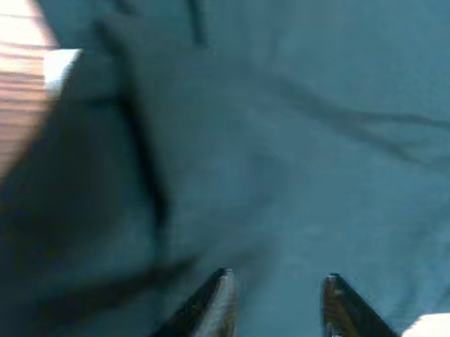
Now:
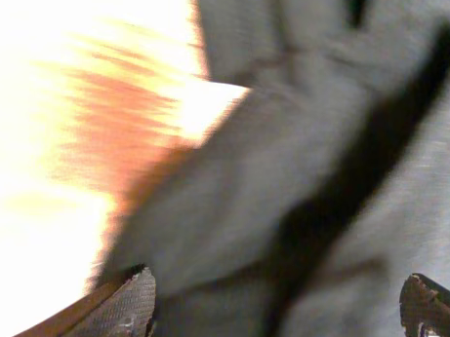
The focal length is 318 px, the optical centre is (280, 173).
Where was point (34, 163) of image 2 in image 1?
out of view
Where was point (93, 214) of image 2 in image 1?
out of view
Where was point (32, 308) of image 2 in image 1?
out of view
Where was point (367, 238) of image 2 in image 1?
[246, 182]
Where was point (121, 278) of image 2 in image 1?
on the gripper
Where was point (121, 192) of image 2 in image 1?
out of view
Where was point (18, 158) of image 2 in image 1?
out of view
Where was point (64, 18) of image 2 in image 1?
out of view
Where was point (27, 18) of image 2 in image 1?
out of view
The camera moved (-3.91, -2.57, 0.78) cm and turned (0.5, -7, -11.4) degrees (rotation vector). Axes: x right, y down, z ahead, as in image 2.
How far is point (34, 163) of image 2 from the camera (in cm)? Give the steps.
In image 1: out of view, so can't triangulate
Estimated depth ~ 11.0 cm
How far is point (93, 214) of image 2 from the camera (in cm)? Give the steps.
In image 1: out of view, so can't triangulate
Estimated depth ~ 11.8 cm
